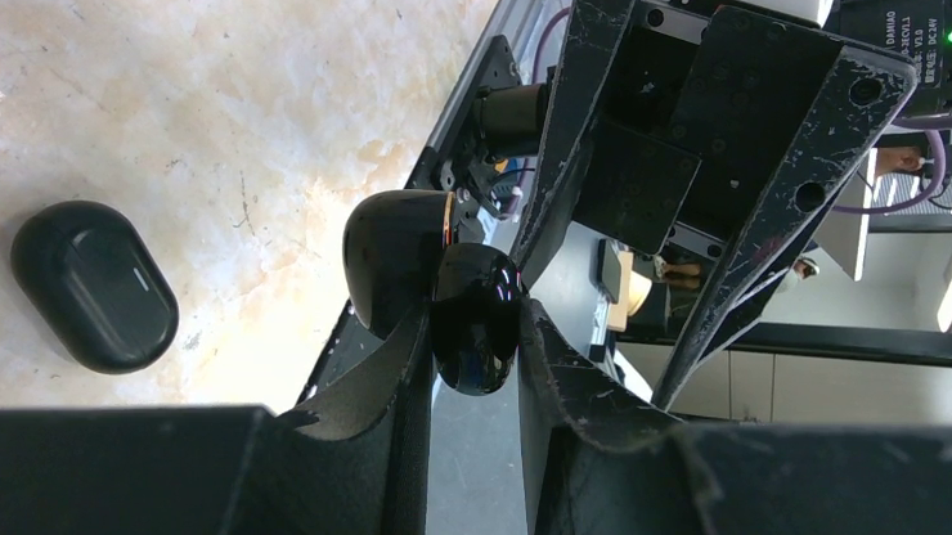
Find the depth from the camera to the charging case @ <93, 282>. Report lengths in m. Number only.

0.186

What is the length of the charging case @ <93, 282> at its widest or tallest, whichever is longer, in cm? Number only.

6.4

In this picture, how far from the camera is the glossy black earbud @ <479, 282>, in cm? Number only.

12.8

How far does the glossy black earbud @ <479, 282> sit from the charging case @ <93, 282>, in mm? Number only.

143

